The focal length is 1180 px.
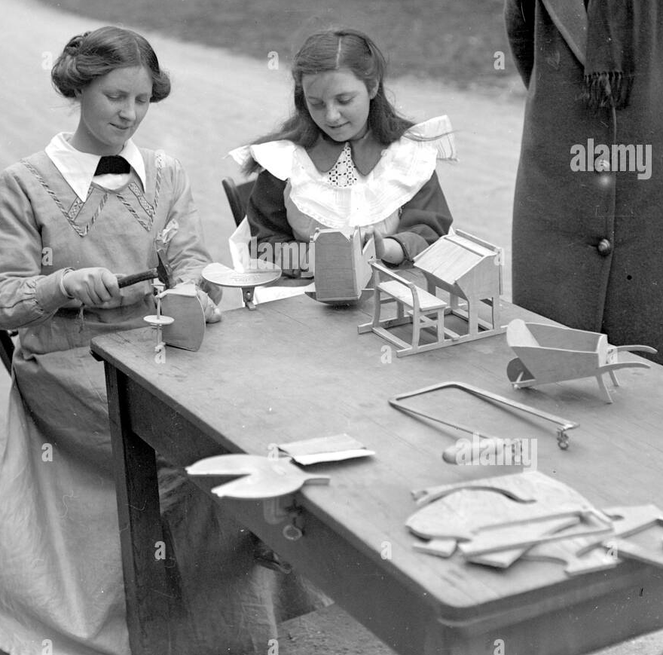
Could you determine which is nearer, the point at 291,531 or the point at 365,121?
the point at 291,531

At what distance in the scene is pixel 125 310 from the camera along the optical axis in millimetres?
2934

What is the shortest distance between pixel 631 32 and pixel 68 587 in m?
1.99

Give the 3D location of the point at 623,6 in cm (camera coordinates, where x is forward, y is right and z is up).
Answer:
(301, 74, 81)

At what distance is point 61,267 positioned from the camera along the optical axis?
288 centimetres

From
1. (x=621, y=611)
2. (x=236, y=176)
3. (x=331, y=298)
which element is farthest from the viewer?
(x=236, y=176)

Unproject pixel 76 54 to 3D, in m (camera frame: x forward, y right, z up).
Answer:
(2.77, -0.61, 0.65)

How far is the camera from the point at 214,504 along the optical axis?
9.71 feet

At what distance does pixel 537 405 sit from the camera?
218cm

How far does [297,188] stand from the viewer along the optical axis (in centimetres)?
312

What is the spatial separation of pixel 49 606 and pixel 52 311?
0.75 m

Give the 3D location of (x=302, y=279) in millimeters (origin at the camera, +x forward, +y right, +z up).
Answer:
(3183, -78, 130)

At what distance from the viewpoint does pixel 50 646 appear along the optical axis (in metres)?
2.92

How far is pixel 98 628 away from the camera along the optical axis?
2.92 meters

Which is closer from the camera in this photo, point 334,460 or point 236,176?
point 334,460

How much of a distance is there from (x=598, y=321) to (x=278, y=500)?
157 centimetres

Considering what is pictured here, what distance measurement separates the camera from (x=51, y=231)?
2842mm

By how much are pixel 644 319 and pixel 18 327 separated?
64.2 inches

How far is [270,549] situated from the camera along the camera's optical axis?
9.91 ft

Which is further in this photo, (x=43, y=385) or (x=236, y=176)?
(x=236, y=176)

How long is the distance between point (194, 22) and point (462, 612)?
20.7ft

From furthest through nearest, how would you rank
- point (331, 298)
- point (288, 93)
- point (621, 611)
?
point (288, 93), point (331, 298), point (621, 611)

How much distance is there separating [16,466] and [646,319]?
169 centimetres
